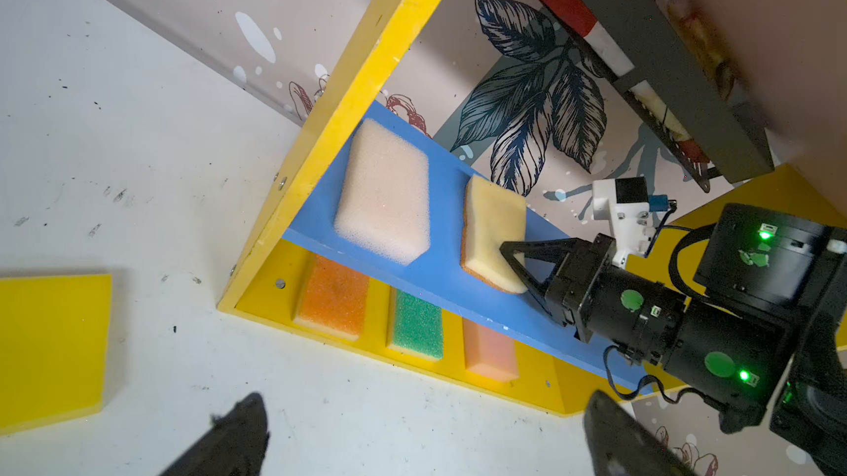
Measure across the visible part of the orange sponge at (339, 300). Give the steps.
Actual size ≈ 6.8 cm
Edges: (303, 288), (365, 309)
Size in the image = √((365 - 303)² + (309 - 288)²) = 65 px
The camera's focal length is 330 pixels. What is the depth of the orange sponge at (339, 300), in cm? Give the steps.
Depth = focal length × actual size / size in the image = 330 × 6.8 / 65 = 34.5 cm
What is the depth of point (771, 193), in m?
0.415
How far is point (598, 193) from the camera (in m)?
0.325
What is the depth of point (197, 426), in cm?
25.3
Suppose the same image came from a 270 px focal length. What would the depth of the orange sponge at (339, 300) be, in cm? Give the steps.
Depth = focal length × actual size / size in the image = 270 × 6.8 / 65 = 28.2 cm
